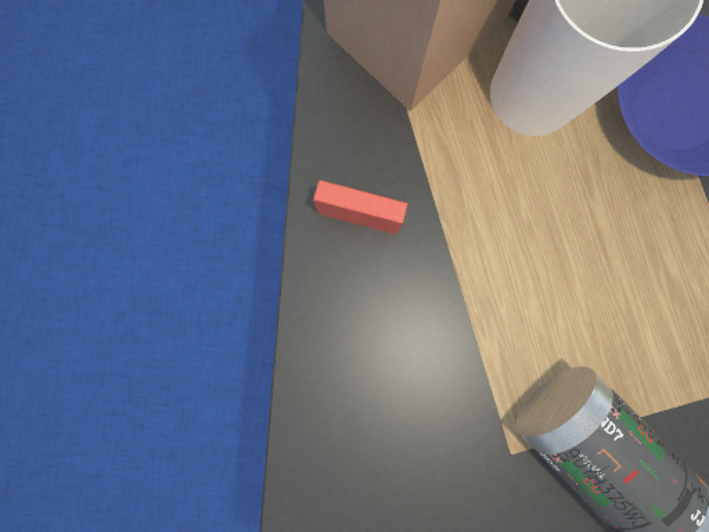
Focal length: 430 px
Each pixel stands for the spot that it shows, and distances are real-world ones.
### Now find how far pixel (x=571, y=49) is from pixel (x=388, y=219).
0.147 metres.

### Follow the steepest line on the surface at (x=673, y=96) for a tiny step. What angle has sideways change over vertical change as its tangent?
90 deg.

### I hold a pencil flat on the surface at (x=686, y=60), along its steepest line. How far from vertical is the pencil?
50 deg.

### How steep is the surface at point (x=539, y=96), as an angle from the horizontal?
87 deg.

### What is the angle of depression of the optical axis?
84 deg.

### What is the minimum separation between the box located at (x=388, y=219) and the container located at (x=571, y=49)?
0.113 metres.

